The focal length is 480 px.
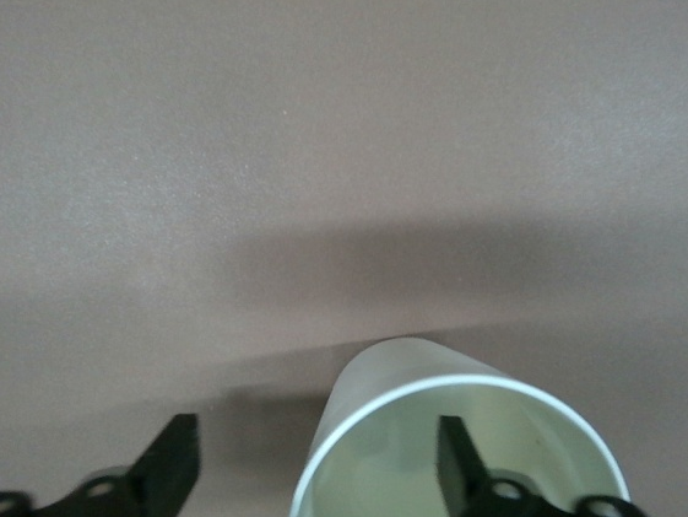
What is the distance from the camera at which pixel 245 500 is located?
0.182 m

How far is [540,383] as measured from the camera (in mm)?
184

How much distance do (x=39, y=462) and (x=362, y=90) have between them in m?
0.186

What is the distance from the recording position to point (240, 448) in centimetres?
18.1

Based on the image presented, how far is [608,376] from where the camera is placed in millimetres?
185

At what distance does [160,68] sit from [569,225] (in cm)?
16.3

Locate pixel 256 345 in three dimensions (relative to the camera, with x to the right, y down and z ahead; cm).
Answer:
(-3.3, 3.3, 18.0)

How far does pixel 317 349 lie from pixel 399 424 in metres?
0.043

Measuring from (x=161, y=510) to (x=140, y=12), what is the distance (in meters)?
0.164

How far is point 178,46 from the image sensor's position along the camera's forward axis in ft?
0.568

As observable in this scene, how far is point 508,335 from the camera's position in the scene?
0.182 metres

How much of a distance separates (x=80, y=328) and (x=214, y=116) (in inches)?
3.68

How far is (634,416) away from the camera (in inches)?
7.32

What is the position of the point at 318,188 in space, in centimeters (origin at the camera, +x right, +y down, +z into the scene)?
(-1.0, -2.6, 17.7)

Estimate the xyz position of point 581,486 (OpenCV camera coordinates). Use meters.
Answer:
(0.067, 0.064, 0.130)

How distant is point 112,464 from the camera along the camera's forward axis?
180 mm

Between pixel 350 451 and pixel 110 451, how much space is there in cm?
9.2

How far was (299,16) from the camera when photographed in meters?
0.174
